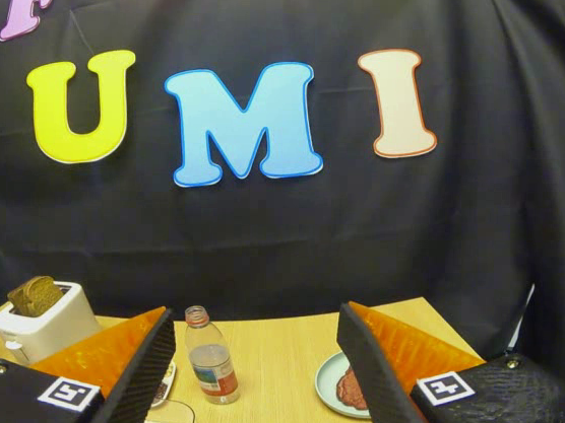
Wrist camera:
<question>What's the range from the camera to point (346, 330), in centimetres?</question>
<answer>14.1</answer>
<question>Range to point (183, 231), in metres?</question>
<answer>0.769</answer>
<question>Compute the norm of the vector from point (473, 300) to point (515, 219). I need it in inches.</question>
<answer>10.9</answer>
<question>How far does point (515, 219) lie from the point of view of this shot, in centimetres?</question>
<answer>73.0</answer>
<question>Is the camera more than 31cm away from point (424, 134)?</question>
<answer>yes</answer>
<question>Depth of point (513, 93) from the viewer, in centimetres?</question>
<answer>68.7</answer>
